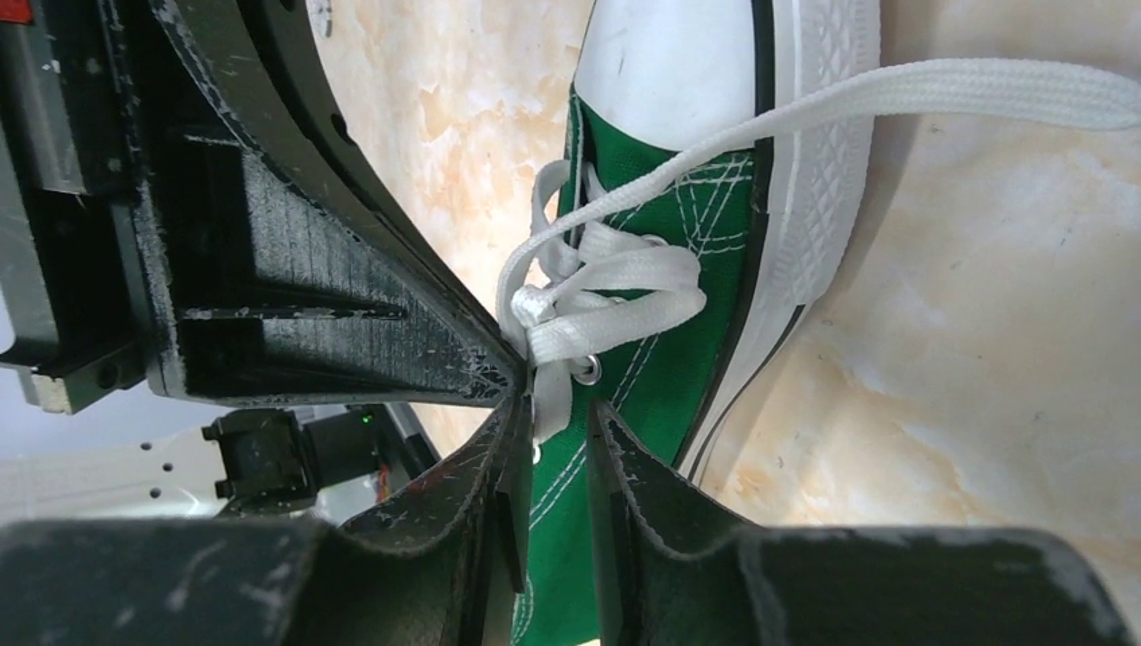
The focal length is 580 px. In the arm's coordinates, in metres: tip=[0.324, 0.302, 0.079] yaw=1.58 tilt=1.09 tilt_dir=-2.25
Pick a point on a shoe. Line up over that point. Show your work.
Shoe: pixel (686, 252)
Spot straight below the gripper: (562, 405)
Gap right in the picture ~ 0.024 m
Gap up in the picture ~ 0.042 m
Picture right, in the arm's axes = (cos(yaw), sin(yaw)) = (cos(1.58), sin(1.58)) = (-0.009, 1.000)
Picture up, in the arm's axes = (-sin(yaw), cos(yaw)) = (-1.000, -0.009)
Move = gap right * picture right + gap up * picture up = 0.024 * (-0.009, 1.000) + 0.042 * (-1.000, -0.009) = (-0.042, 0.024) m
Goal = tip + move = (0.324, 0.302) + (-0.042, 0.024) = (0.282, 0.326) m
Distance to move = sqrt((-0.042)**2 + 0.024**2) = 0.048 m
Lined up before the move (within 0.02 m)? 0.048 >= 0.02, so no
